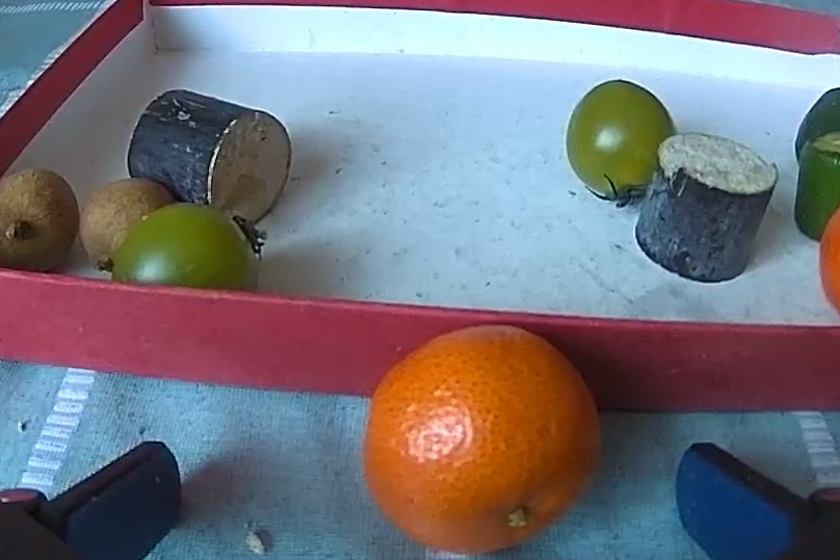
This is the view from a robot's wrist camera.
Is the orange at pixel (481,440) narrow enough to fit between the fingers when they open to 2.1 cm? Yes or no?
no

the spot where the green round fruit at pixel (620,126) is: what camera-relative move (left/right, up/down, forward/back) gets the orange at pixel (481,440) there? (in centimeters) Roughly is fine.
5 cm right, 7 cm up, 10 cm forward

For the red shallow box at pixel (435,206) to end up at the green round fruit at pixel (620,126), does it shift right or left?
right

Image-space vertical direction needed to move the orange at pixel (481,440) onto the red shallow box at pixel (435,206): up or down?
up

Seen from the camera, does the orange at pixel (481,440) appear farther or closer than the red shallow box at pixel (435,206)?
closer

